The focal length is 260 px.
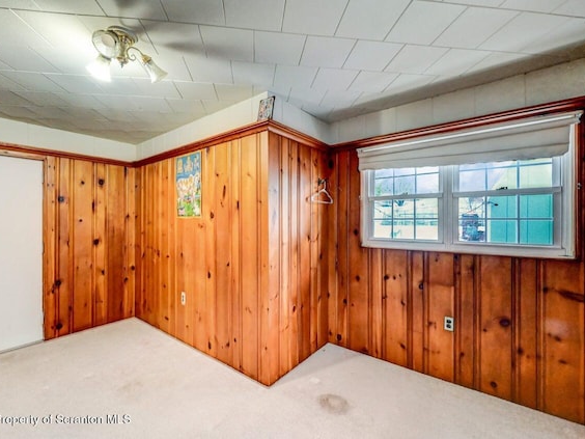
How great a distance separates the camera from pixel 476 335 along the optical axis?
83.3 inches

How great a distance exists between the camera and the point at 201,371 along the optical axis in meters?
2.26

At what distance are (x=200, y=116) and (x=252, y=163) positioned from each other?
99 centimetres

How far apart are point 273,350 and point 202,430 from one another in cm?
69

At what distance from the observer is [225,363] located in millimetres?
2367

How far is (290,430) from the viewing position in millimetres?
1654

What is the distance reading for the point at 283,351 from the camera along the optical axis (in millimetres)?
2239

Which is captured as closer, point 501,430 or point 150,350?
point 501,430

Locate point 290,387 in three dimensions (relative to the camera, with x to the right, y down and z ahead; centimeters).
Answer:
(-2, 136, 208)

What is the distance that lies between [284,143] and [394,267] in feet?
5.06

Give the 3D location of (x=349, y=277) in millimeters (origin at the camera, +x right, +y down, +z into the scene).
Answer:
(592, 614, 2735)

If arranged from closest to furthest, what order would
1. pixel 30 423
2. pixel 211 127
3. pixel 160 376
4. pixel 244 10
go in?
pixel 244 10 < pixel 30 423 < pixel 160 376 < pixel 211 127

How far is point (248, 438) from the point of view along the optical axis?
1.58 metres

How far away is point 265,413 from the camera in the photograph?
179 cm

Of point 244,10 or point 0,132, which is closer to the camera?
point 244,10

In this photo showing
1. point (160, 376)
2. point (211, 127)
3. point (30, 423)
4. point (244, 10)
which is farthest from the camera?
point (211, 127)

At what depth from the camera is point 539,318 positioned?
75.1 inches

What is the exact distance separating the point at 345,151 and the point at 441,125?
2.88 ft

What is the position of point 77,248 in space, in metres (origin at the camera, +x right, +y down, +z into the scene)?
(-2.61, 0.35, 3.01)

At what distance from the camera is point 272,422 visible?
171 centimetres

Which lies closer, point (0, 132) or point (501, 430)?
point (501, 430)

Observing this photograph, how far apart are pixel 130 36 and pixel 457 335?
3.13 m

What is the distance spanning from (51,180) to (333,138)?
127 inches
